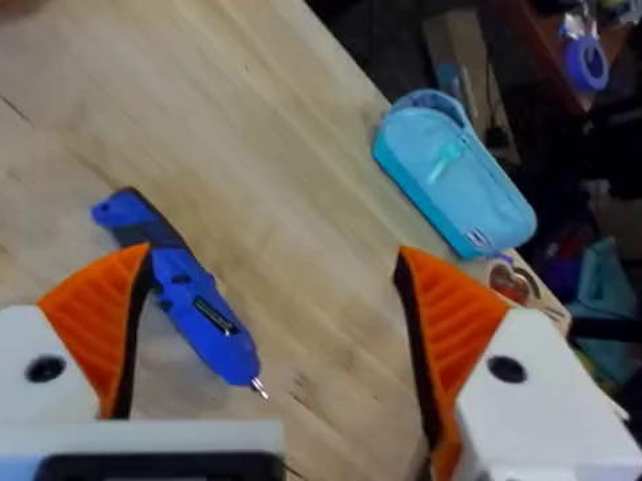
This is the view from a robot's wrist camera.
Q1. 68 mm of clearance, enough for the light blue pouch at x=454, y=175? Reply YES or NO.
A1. NO

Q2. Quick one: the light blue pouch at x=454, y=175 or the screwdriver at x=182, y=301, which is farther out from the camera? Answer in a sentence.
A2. Out of the screwdriver at x=182, y=301 and the light blue pouch at x=454, y=175, the one further from the camera is the light blue pouch.

